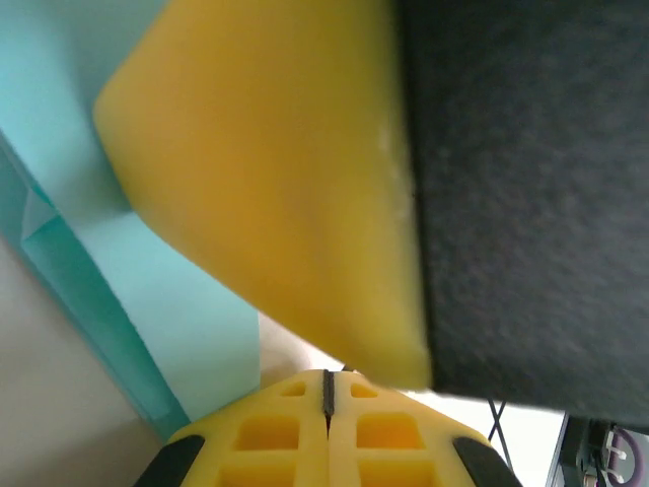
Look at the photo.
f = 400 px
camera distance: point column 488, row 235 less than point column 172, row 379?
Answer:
yep
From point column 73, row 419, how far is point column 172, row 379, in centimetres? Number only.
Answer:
1.5
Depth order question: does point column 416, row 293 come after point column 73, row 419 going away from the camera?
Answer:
nope
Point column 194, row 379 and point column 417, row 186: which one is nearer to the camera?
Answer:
point column 417, row 186
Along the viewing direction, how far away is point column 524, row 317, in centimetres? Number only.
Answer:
2.7
